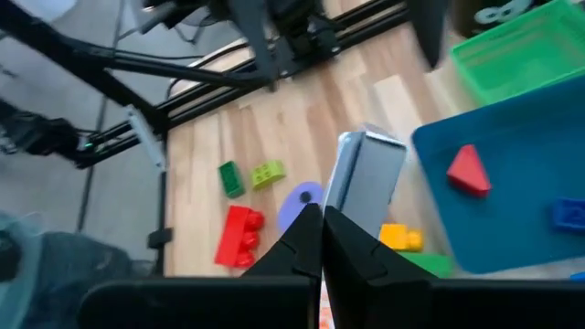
delta depth the surface at (118, 167) vs the surface at (247, 168), in inches? Use a full sentence. -> The surface at (118, 167) sits deeper in the scene than the surface at (247, 168), by 60.4 inches.
Depth of the surface at (327, 96) from the viewer, in inches? Use a full sentence. -> From where the picture was taken, the surface at (327, 96) is about 21.5 inches away.
Guess how far the surface at (531, 55) is from the lens. (Unit: inches) Use a full sentence. -> From the viewpoint of this photo, the surface at (531, 55) is 16.8 inches away.
Find the distance between the surface at (247, 168) and the surface at (531, 55). (Unit: inches) Use a full sentence. -> The actual distance between the surface at (247, 168) and the surface at (531, 55) is close to 18.8 inches.
Tell me the distance between the camera and the surface at (221, 177). (Unit: inches) Use a full sentence. -> The image puts the surface at (221, 177) at a depth of 21.1 inches.
Does the surface at (170, 37) sit beyond the 40 inches mark from the camera? Write 1 for yes and 0 for no. -> 1
